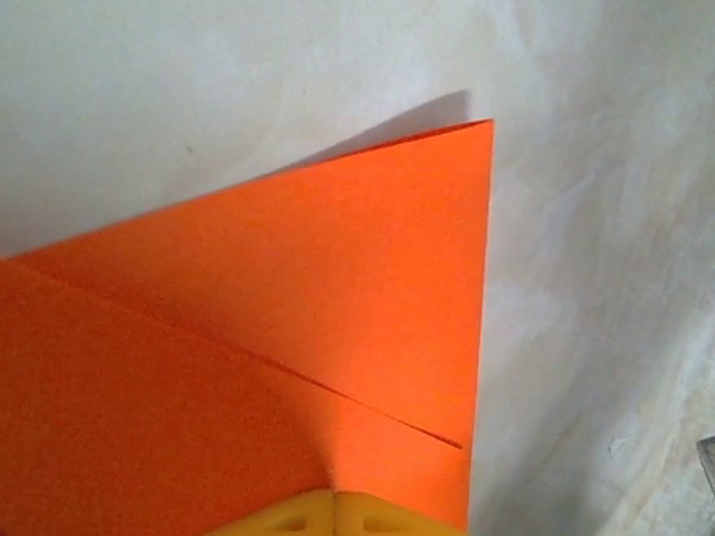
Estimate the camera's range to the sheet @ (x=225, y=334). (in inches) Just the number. 3
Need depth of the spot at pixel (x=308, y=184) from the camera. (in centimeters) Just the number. 7
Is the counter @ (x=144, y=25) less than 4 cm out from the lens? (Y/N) N
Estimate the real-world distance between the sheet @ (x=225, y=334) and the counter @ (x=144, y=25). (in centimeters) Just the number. 3
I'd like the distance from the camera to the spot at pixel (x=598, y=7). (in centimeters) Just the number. 12
